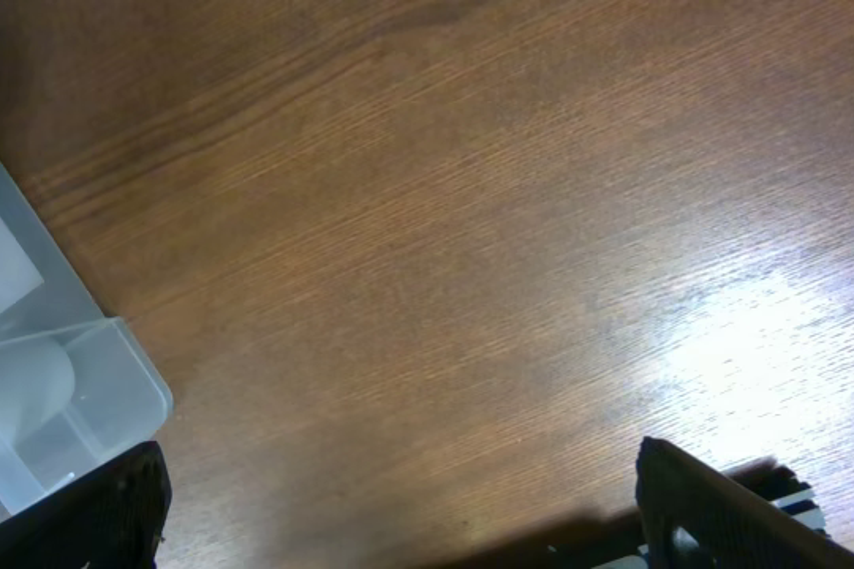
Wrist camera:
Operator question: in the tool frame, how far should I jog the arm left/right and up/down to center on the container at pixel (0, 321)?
left 0.253m / down 0.088m
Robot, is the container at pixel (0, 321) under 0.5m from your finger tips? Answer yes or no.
yes
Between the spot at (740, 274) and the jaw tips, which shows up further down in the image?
the jaw tips
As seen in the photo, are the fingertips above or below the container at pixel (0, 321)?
below
